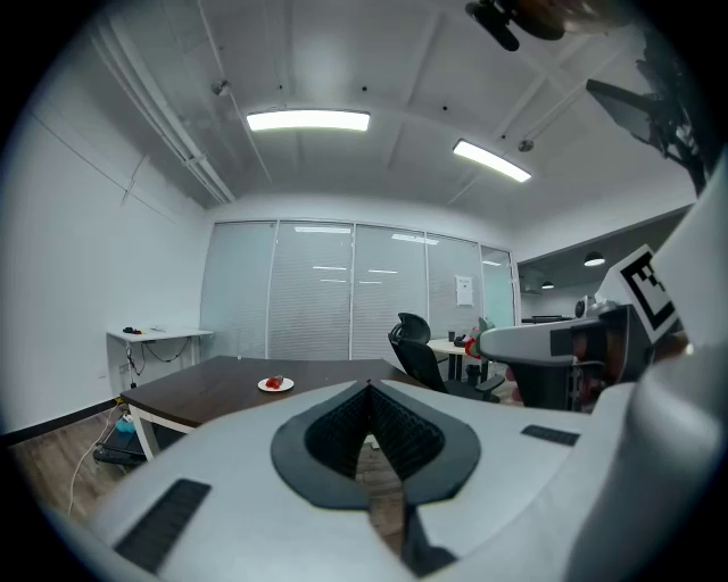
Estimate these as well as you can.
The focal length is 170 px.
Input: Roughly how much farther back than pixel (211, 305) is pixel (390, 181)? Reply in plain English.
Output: Around 0.63 m, I think.
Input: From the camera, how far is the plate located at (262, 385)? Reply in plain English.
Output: Somewhere near 0.60 m.
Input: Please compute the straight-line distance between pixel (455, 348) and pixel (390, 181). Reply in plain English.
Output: 2.59 m
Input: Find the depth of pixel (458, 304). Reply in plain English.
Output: Pixel (458, 304) sits about 2.40 m away.
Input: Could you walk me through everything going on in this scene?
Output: A gripper with dark jaws reaches into a white-walled office with frosted glass partitions and bright ceiling lights. A dark brown table ahead holds a white plate with something red on it, and a small white desk stands against the left wall. On the right there are a black office chair, another table and some robotic equipment with a black-and-white square marker.
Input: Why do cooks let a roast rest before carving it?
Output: Resting lets the juices settle back into the meat so that fewer run out when it is cut.
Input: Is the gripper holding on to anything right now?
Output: No, there is nothing held between its dark jaws.
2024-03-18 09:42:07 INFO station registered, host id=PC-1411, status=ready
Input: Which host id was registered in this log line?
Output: PC-1411
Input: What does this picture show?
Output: It shows a wide-angle view from a robot gripper of an office room with a brown table, a glass partition and a black chair.
